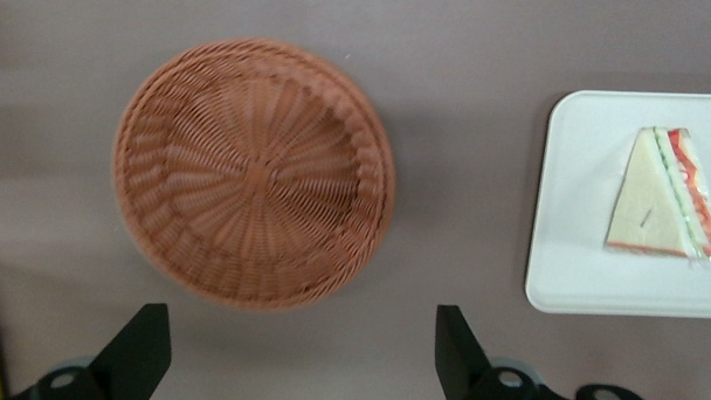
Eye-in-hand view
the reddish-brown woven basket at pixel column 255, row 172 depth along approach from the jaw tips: 35 cm
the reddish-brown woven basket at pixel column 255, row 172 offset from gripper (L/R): 8 cm to the left
